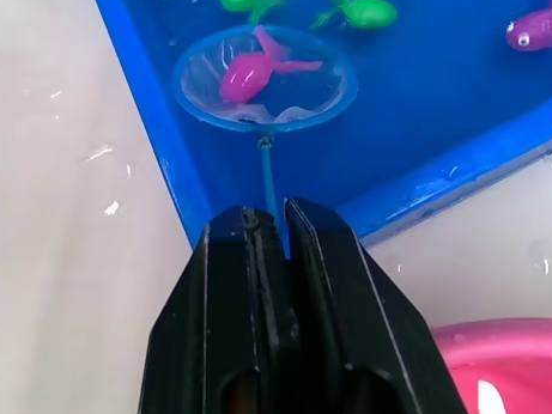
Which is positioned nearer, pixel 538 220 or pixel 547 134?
pixel 547 134

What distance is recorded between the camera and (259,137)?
0.175m

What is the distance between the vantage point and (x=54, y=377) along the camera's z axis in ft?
0.706

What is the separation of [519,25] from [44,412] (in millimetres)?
263

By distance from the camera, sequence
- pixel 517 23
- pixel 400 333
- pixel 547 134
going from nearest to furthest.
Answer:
pixel 400 333, pixel 547 134, pixel 517 23

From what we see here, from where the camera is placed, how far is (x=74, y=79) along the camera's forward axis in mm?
256

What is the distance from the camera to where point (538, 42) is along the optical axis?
0.189 metres

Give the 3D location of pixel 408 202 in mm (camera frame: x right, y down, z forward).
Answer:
(37, -1, 133)

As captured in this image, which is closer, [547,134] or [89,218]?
[547,134]

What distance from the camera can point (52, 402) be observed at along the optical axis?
0.212 m

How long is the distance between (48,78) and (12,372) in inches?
6.32

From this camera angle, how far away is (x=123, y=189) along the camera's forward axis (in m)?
0.233

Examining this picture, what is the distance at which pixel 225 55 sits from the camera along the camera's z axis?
18.7cm

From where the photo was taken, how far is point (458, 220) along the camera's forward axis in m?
0.197

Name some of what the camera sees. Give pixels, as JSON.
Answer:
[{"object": "net", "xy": [305, 103]}]

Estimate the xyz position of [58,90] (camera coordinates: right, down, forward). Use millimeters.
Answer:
(-125, -67, 258)

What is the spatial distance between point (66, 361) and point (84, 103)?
0.135m

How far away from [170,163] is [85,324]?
0.121 metres
